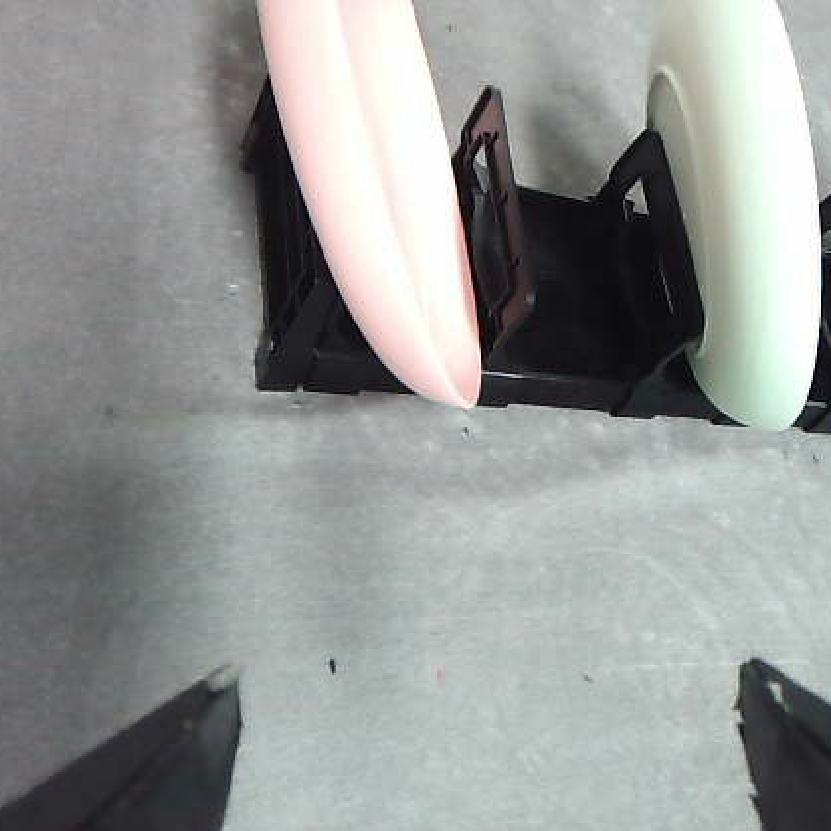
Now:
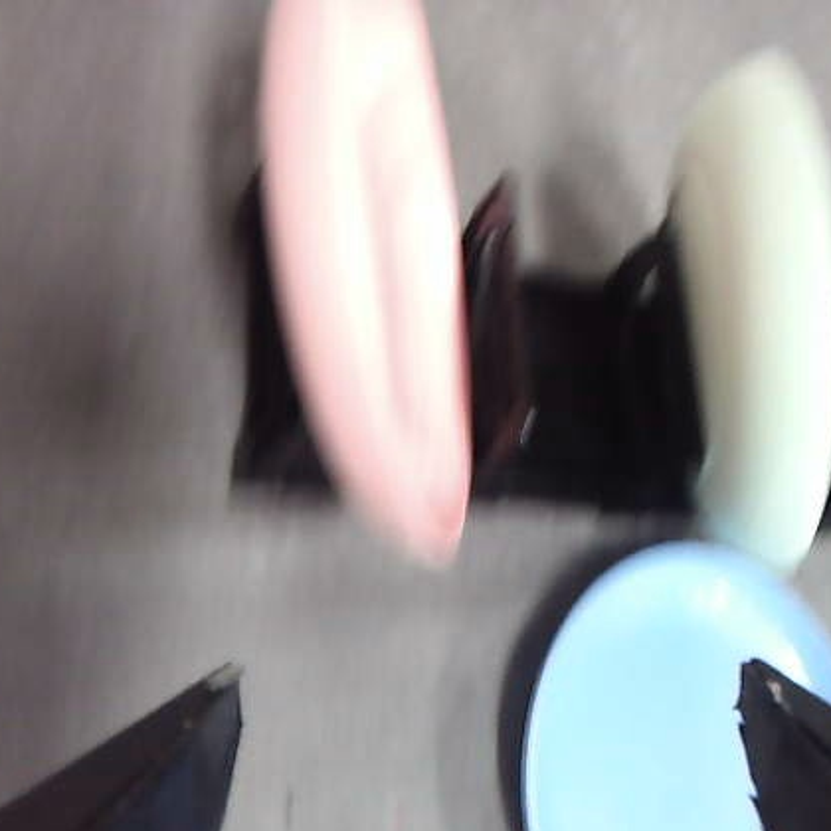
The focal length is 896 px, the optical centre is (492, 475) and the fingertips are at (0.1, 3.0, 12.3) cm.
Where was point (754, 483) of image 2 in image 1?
[746, 347]
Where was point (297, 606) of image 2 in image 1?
[330, 494]
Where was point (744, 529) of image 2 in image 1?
[743, 397]
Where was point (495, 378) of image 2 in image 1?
[497, 277]
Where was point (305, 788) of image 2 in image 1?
[347, 656]
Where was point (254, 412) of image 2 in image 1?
[274, 309]
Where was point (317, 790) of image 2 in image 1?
[359, 656]
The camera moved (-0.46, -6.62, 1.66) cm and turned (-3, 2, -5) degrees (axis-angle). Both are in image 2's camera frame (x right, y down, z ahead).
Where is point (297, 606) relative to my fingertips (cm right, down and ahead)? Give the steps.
Match in image 1: (330, 494)
Lens distortion: small
Without the rotation = (330, 494) rotated by (3, -2, 5) degrees = (298, 431)
Parallax in y = 431 - 606 = -175 px
Pixels from centre = 431 - 475 = -44 px
Depth = (focal length · move down - pixels from centre · move ahead) / parallax = (896 · (-6.62) - (-44) · 1.66) / (-175) = (-5931.52 - (-73.04)) / (-175) = -5858.48 / (-175) = 33.5 cm
Right of the camera = (x - centre x) · depth / focal length = (297 - 492) · 33.5 / 896 = -7.3 cm
Down from the camera = (y - centre y) · depth / focal length = (606 - 475) · 33.5 / 896 = 4.9 cm
Offset = (right, down, depth) - fingertips = (-7.3, 4.9, 33.5) - (0.1, 3.0, 12.3) = (-7.4, 1.9, 21.2) cm
If I closed now, would that point be between the fingertips? no
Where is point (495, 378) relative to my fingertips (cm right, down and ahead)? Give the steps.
Match in image 1: (497, 277)
Lens distortion: small
Without the rotation = (497, 277) rotated by (3, -2, 5) degrees = (485, 227)
Parallax in y = 227 - 378 = -151 px
Pixels from centre = 227 - 475 = -248 px
Depth = (focal length · move down - pixels from centre · move ahead) / parallax = (896 · (-6.62) - (-248) · 1.66) / (-151) = (-5931.52 - (-411.68)) / (-151) = -5519.84 / (-151) = 36.6 cm
Right of the camera = (x - centre x) · depth / focal length = (495 - 492) · 36.6 / 896 = 0.1 cm
Down from the camera = (y - centre y) · depth / focal length = (378 - 475) · 36.6 / 896 = -4.0 cm
Offset = (right, down, depth) - fingertips = (0.1, -4.0, 36.6) - (0.1, 3.0, 12.3) = (0.0, -7.0, 24.3) cm
If I closed now, would that point be between the fingertips? no
